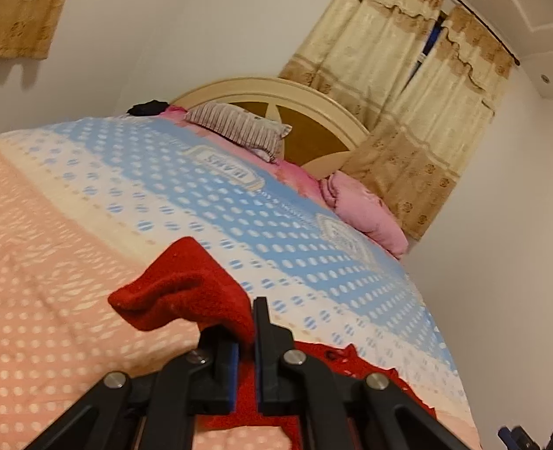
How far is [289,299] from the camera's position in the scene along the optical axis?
50.4 centimetres

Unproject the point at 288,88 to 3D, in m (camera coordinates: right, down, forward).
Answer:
(0.101, -0.895, 1.620)

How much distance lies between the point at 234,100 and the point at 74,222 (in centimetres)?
156.2

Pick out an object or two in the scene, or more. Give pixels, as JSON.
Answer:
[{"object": "sweater sleeve", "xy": [188, 292]}]

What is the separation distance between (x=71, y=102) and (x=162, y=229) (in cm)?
150.8

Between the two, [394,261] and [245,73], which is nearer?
[394,261]

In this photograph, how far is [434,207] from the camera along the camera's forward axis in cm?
180.5

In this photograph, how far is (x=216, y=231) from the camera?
1.833 feet

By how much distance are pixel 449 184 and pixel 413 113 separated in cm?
60.2

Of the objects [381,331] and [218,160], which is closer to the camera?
[381,331]

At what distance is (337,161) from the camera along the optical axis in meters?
1.75

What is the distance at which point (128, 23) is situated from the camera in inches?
46.44

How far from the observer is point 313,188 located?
1.53 m

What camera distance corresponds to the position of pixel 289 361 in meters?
0.07

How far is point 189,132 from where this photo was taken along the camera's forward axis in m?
1.18

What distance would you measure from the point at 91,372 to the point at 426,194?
2072mm

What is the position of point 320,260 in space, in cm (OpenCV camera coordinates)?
(12.4, 9.8, 75.1)

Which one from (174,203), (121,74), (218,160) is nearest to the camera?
(174,203)
